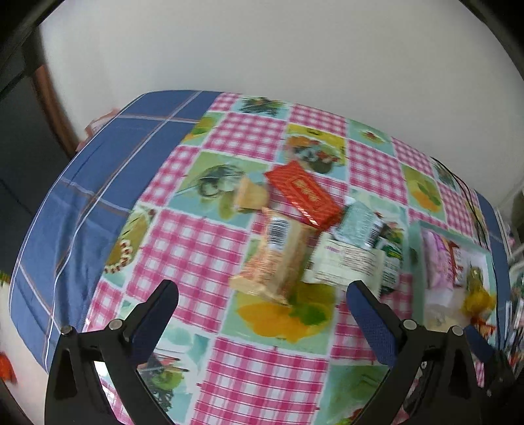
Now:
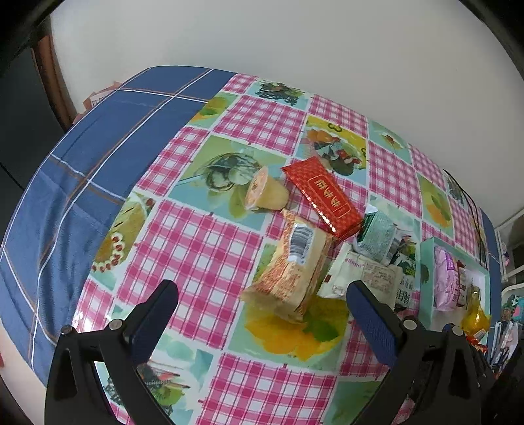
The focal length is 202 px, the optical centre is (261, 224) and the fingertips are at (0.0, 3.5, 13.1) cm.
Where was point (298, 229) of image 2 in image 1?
[275, 221]
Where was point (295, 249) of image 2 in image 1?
[273, 238]
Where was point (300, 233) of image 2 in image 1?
[277, 225]
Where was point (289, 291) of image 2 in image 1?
[269, 275]
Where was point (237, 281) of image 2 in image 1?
[228, 272]
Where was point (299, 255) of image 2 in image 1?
[277, 243]
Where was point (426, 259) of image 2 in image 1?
[414, 243]
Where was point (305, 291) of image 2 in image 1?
[285, 275]
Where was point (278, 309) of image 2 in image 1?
[263, 294]
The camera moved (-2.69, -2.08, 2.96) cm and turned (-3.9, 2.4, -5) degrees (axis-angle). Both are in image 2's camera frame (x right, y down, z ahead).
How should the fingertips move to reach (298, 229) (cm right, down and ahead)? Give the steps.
In image 1: (275, 221)
Lens distortion: small
Without the rotation = (275, 221) rotated by (3.9, -2.4, 5) degrees = (267, 208)
Shift in x = 267 - 298 = -31 px
Pixels from centre = 267 - 261 = 6 px
Depth = (focal length × move right - pixels from centre × move ahead) / shift = (202 × (-2.69) - 6 × 2.96) / (-31) = (-543.38 - 17.76) / (-31) = -561.14 / (-31) = 18.1 cm
Right of the camera = (x - centre x) × depth / focal length = (298 - 261) × 18.1 / 202 = 3.3 cm
Down from the camera = (y - centre y) × depth / focal length = (229 - 224) × 18.1 / 202 = 0.4 cm
Offset = (right, down, depth) - fingertips = (3.3, 0.4, 18.1) - (0.0, 3.5, 13.1) = (3.3, -3.1, 5.0) cm
Between the fingers? no
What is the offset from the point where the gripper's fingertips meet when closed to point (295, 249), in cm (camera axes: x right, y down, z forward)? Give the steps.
In image 1: (273, 238)
Lens distortion: small
Without the rotation = (273, 238) rotated by (3.9, -2.4, 5) degrees = (264, 225)
Shift in x = 264 - 295 = -31 px
Pixels from centre = 264 - 261 = 3 px
Depth = (focal length × move right - pixels from centre × move ahead) / shift = (202 × (-2.69) - 3 × 2.96) / (-31) = (-543.38 - 8.88) / (-31) = -552.26 / (-31) = 17.8 cm
Right of the camera = (x - centre x) × depth / focal length = (295 - 261) × 17.8 / 202 = 3.0 cm
Down from the camera = (y - centre y) × depth / focal length = (249 - 224) × 17.8 / 202 = 2.2 cm
Offset = (right, down, depth) - fingertips = (3.0, 2.2, 17.8) - (0.0, 3.5, 13.1) = (3.0, -1.3, 4.7) cm
Between the fingers? no
